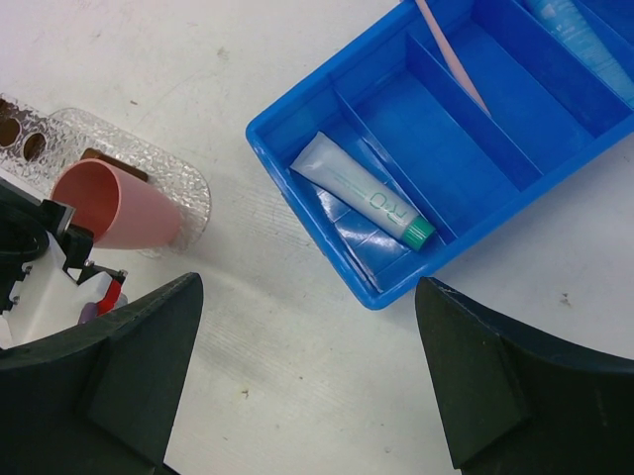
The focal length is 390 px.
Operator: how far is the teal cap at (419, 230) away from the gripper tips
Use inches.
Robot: About 8.6 inches
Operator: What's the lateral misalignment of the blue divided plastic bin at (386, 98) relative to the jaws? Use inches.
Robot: 3.0 inches to the right
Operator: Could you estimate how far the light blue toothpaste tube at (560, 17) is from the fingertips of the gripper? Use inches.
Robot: About 14.5 inches
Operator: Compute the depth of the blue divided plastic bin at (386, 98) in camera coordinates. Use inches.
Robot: About 15.9 inches
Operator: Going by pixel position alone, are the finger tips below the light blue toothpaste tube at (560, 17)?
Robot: Yes
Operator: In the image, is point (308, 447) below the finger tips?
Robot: Yes
